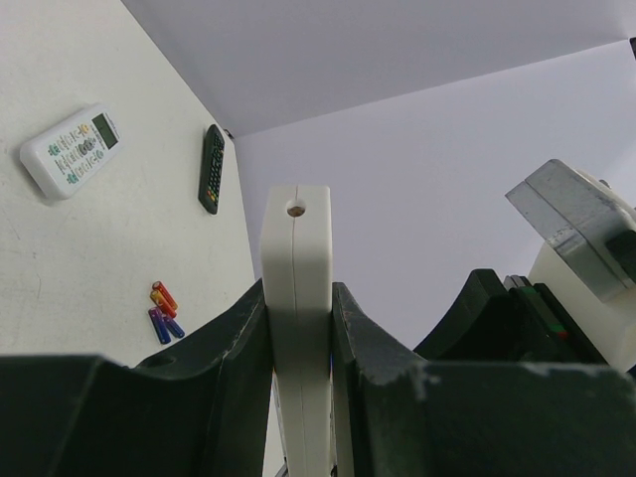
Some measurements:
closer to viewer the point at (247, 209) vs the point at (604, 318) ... the point at (604, 318)
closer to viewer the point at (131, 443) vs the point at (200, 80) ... the point at (131, 443)
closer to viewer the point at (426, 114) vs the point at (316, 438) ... the point at (316, 438)
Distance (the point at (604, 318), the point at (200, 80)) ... 78cm
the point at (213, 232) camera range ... 67cm
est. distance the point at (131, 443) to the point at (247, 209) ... 90cm
